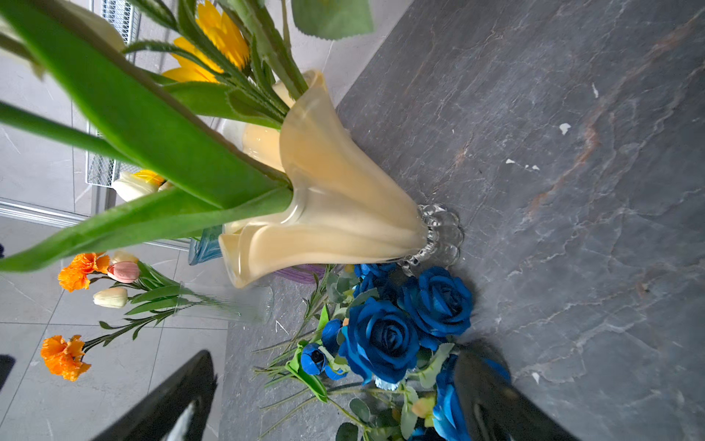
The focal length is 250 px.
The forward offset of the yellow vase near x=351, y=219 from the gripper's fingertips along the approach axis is 9.3 centimetres.
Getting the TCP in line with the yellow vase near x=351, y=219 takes 0.7 centimetres to the right and 1.1 centimetres up.
